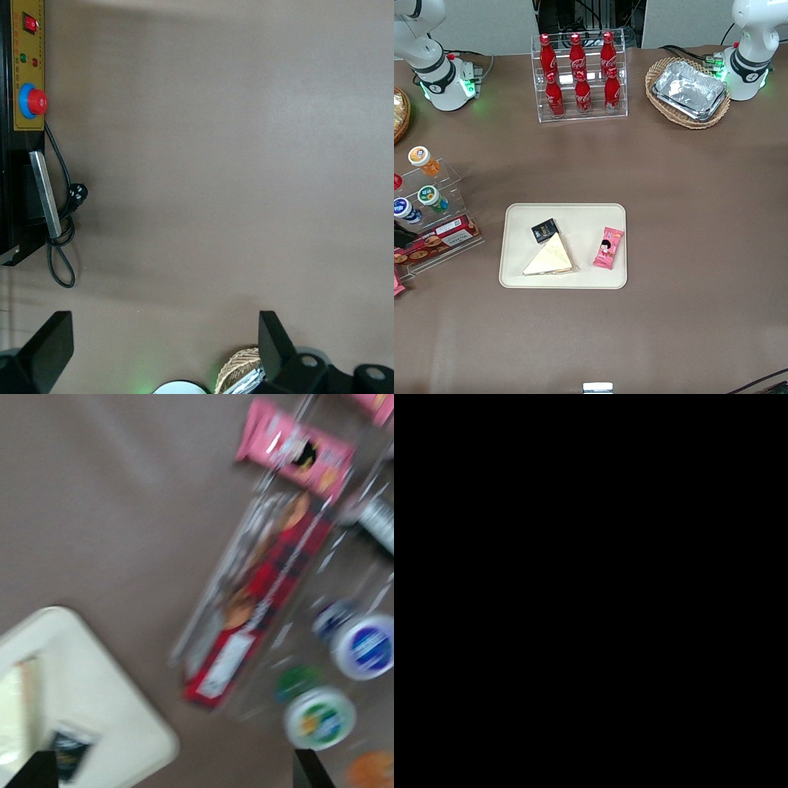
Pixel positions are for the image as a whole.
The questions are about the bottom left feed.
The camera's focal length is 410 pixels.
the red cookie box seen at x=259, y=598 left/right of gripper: Right.
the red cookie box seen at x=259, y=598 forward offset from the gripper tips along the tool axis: 25.1 cm.
